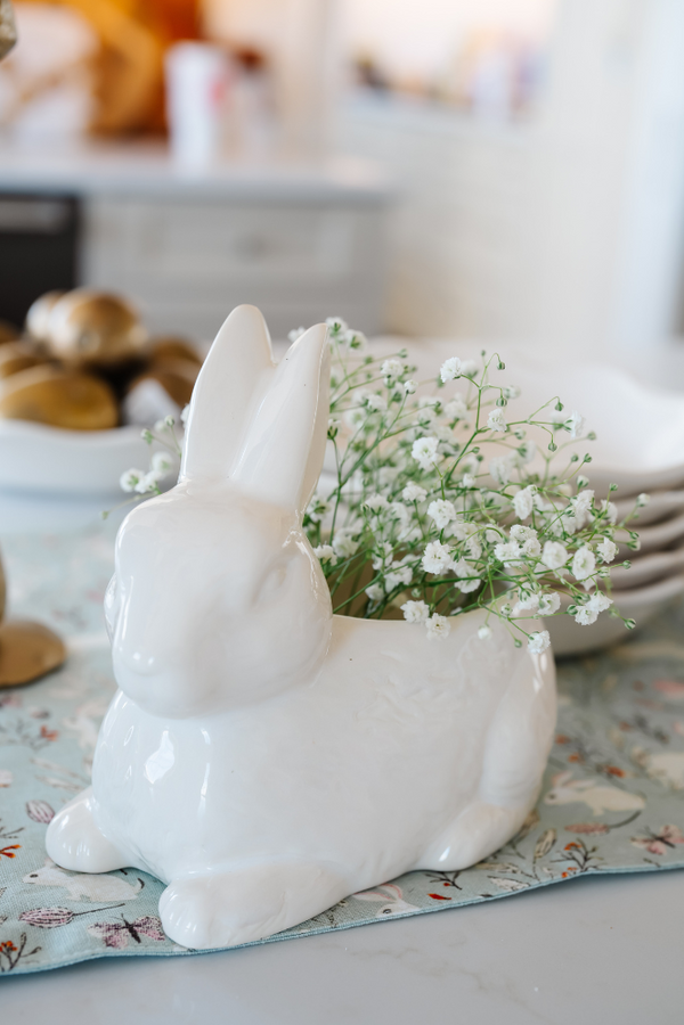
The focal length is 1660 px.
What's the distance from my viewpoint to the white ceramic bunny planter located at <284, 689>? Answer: 47.4 centimeters.
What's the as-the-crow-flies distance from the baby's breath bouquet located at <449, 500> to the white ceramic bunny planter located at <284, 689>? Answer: 10.0 centimeters.
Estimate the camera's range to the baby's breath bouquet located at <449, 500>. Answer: 54.1 centimeters.
